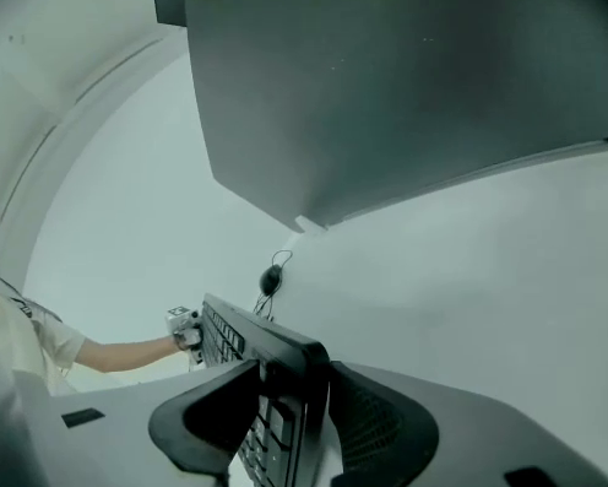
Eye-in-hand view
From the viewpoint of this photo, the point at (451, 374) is 6.6 centimetres away.
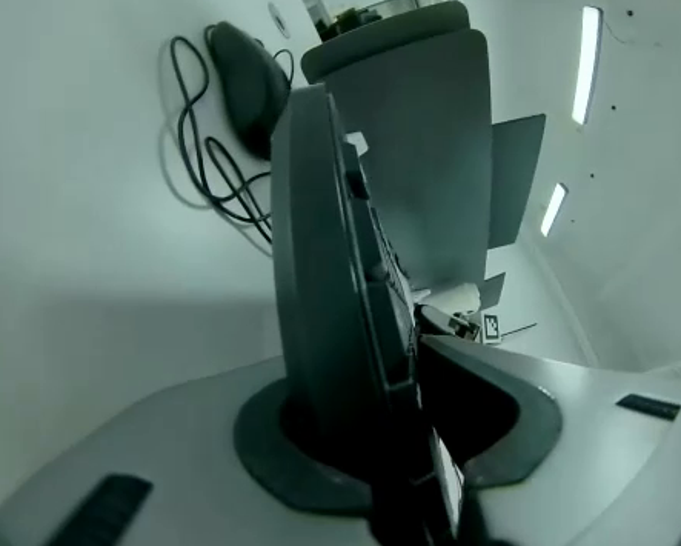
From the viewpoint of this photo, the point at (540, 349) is 276.5 centimetres away.
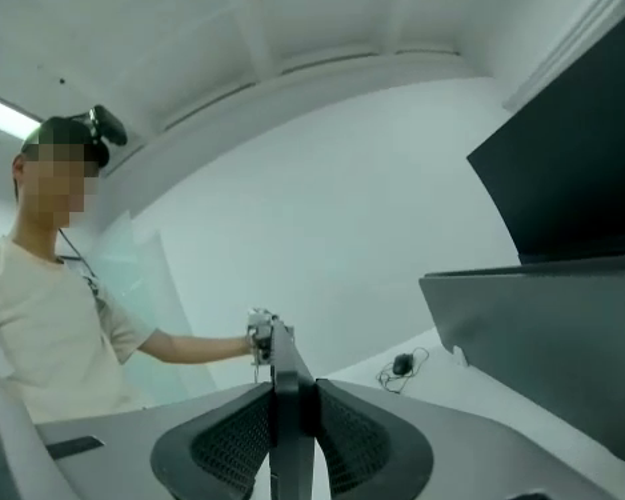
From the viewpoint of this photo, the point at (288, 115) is 184.0 centimetres away.
